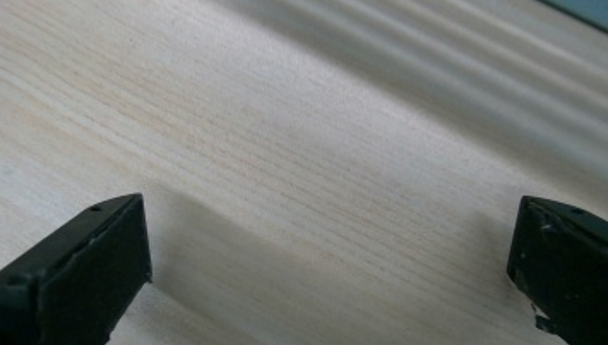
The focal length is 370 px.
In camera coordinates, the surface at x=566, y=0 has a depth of 0.11 m.
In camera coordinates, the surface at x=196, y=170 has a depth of 0.10 m.
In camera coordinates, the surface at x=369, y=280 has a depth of 0.10 m.
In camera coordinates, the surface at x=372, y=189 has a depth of 0.10 m.
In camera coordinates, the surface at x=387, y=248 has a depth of 0.10 m.
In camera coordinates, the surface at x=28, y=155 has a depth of 0.10 m.
